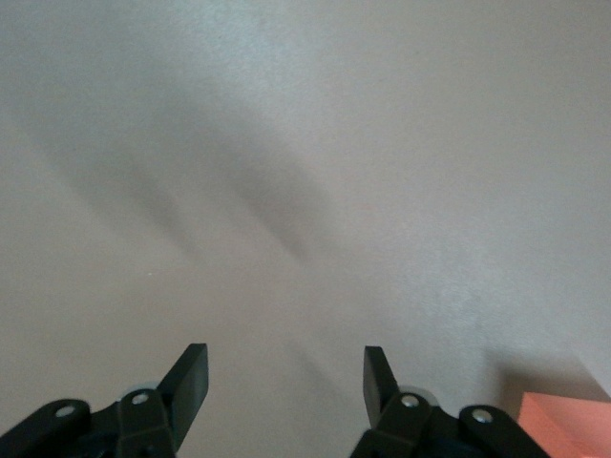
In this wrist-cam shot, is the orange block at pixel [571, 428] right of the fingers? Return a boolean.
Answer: True
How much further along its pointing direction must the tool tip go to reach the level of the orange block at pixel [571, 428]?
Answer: 0.069 meters
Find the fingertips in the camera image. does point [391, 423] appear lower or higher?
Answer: Lower
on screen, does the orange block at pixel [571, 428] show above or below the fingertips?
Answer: Below
